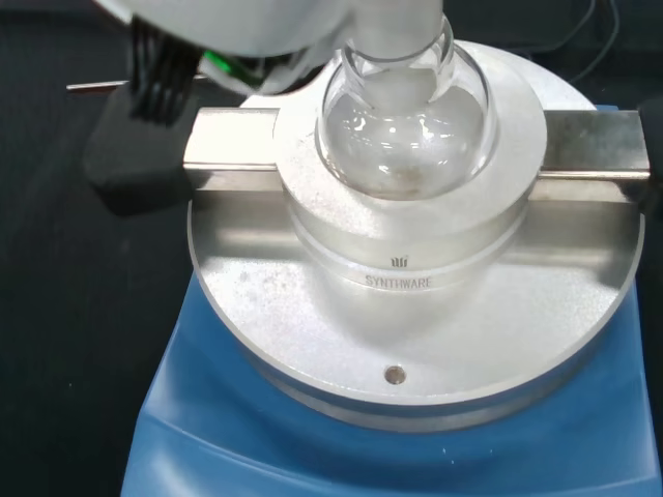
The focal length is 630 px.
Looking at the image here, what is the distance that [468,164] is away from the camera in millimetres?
175

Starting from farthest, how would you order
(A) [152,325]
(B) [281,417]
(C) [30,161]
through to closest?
(C) [30,161], (A) [152,325], (B) [281,417]

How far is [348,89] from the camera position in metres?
0.17

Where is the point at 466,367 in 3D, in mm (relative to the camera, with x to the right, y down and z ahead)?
(37, 33, 177)

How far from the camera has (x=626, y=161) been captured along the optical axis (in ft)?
0.59

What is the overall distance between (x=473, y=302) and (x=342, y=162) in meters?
0.06

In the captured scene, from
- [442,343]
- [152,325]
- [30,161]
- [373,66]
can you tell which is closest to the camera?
[373,66]

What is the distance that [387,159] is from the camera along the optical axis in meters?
0.17

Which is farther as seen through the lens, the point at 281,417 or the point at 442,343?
the point at 281,417

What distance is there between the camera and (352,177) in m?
0.18

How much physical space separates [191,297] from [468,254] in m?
0.11

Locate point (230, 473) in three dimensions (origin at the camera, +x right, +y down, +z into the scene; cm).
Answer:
(-3.2, 6.9, 19.6)

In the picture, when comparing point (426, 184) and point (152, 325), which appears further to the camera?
point (152, 325)

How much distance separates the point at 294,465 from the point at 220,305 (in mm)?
55

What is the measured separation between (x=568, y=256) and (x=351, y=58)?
8.9 centimetres

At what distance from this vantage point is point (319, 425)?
0.672 ft

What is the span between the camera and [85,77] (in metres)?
0.38

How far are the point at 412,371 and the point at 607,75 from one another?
0.834 feet

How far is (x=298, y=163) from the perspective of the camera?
18.7 cm

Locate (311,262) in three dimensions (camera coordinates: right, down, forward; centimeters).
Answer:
(-0.7, 0.4, 19.9)

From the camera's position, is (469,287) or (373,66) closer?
(373,66)

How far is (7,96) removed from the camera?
379 mm

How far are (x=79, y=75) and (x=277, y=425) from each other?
27.6 centimetres
